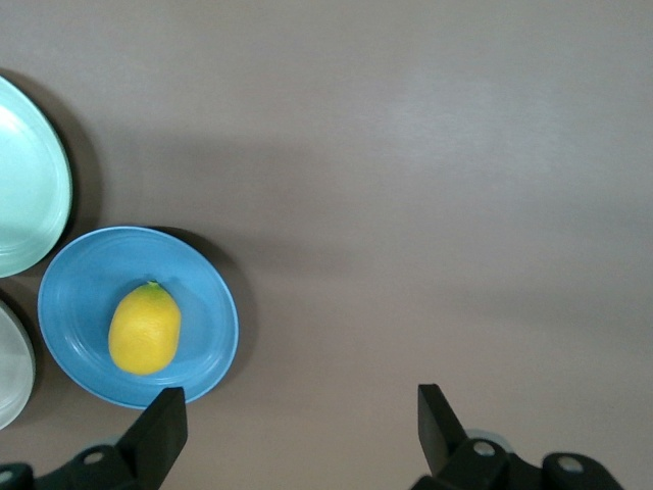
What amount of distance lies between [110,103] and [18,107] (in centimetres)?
7.4

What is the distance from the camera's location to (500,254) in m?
0.391

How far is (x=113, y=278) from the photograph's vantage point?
15.46 inches

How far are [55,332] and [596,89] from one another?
0.564m

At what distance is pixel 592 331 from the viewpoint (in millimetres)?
411

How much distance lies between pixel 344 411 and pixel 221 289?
0.196 m

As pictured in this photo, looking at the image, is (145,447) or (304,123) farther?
(304,123)

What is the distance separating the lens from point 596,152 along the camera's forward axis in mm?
364

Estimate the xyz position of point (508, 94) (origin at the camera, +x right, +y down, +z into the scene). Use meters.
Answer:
(0.162, -0.137, 0.353)

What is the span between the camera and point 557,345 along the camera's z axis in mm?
415

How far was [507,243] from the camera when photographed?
0.388m

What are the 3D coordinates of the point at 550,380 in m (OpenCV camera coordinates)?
(0.241, 0.145, 0.426)

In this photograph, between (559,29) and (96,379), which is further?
(96,379)

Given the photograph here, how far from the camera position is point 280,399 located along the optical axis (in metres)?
0.437

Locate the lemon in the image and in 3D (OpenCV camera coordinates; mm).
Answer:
(143, 328), at (-165, 72, 349)

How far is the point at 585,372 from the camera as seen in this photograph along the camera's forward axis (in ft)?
1.386

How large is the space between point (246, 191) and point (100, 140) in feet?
0.470
